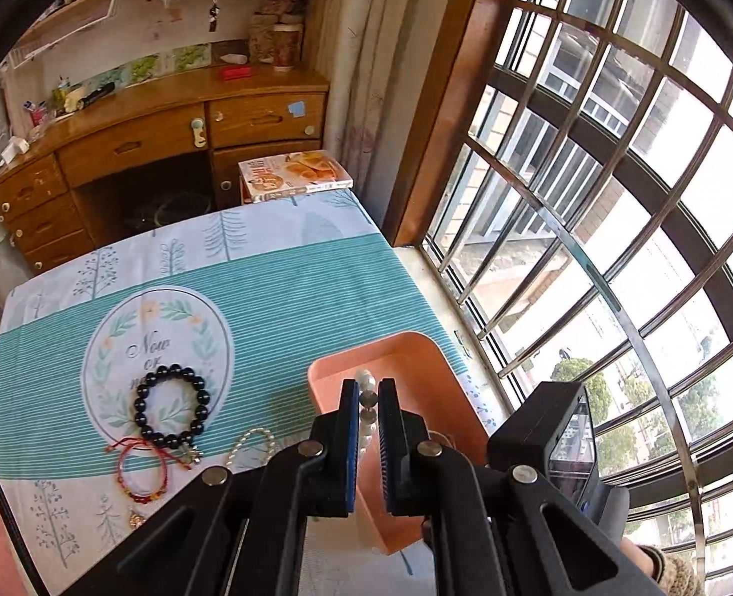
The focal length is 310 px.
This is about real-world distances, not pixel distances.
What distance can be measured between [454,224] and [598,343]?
1.928 feet

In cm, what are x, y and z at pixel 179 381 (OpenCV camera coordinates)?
(-19.1, 8.4, 26.4)

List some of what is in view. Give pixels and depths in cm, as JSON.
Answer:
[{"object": "worktop", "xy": [290, 283], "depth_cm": 36.3}]

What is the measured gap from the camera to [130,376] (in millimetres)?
252

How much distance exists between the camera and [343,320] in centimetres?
34.5

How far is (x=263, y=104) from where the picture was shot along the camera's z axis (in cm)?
68.5

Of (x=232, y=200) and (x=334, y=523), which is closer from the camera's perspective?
(x=334, y=523)

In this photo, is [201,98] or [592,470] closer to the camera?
[592,470]

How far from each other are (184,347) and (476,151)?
0.695m

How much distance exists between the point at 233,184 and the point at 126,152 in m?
0.369

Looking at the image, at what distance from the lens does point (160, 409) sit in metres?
0.242

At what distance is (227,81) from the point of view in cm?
67.3

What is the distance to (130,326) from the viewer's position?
0.285 metres

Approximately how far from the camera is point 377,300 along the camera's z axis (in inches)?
14.55

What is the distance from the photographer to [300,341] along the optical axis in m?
0.320

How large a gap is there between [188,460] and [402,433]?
0.251 meters

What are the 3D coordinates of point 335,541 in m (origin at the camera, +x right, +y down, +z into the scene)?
(-0.027, 0.212, 0.206)

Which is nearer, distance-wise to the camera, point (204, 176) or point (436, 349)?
point (436, 349)
